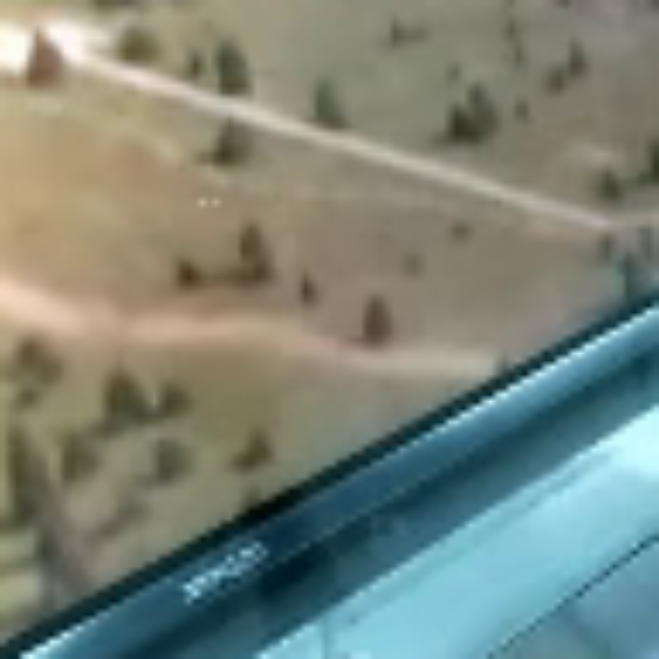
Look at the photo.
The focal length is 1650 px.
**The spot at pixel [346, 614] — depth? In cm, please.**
About 43.8 centimeters from the camera.

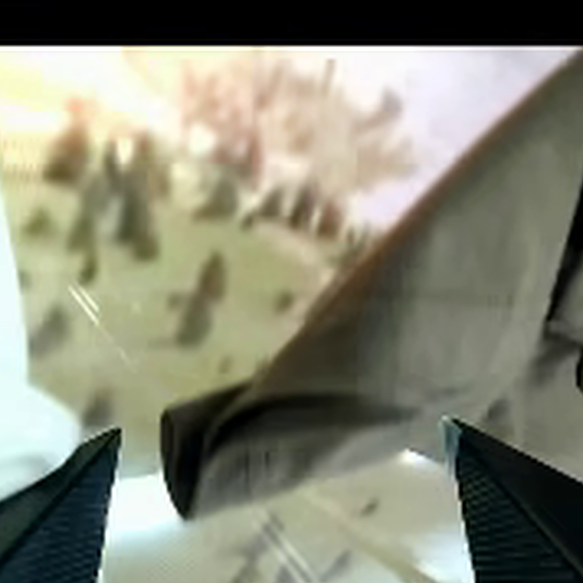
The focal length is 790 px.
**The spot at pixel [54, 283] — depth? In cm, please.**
About 19.1 centimeters from the camera.

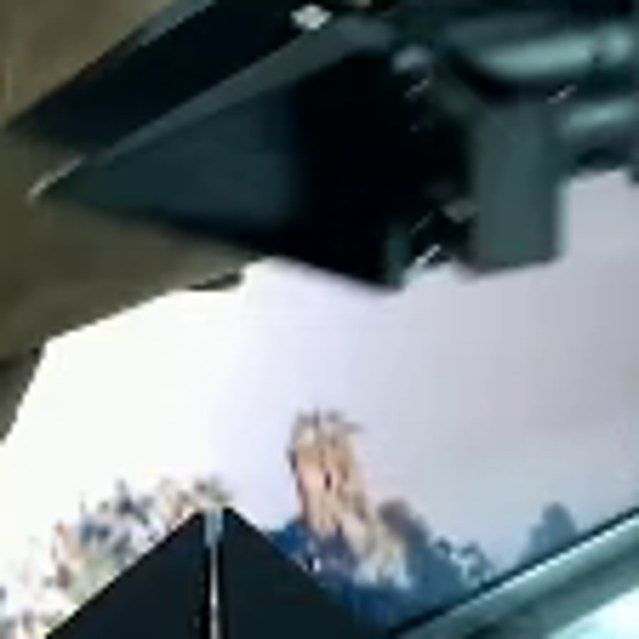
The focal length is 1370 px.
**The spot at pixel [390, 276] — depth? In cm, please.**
About 31.2 centimeters from the camera.

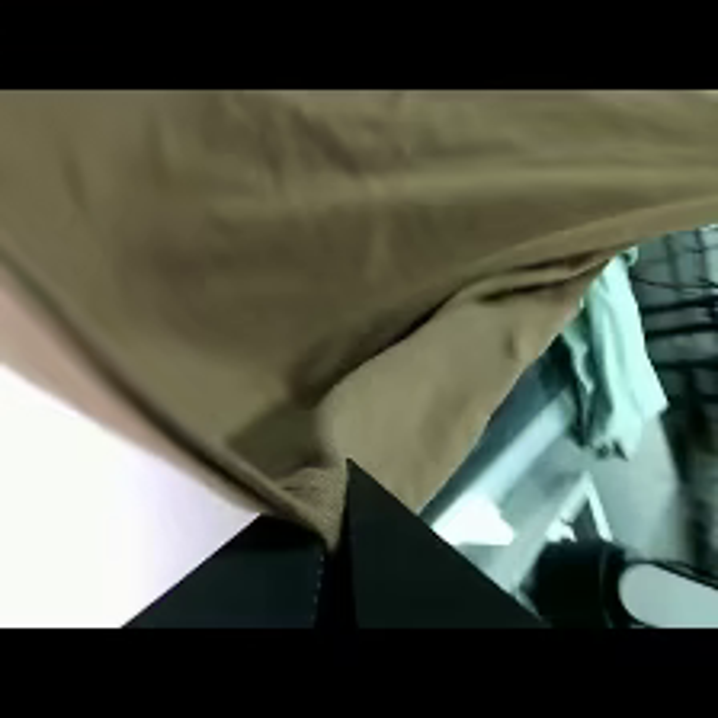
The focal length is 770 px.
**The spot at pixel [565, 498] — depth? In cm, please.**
About 88.9 centimeters from the camera.

